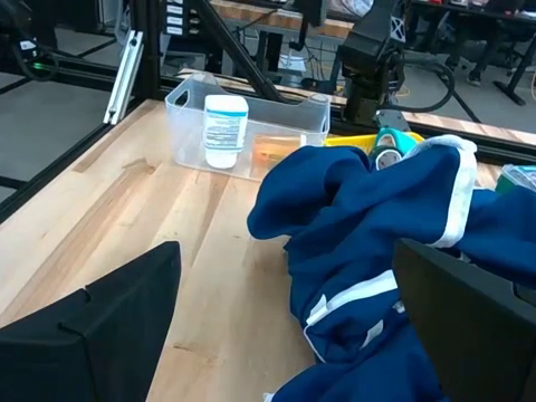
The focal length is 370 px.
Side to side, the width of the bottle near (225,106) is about 48 millimeters.
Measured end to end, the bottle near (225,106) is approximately 87 millimeters.
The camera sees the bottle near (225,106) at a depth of 415 millimeters.
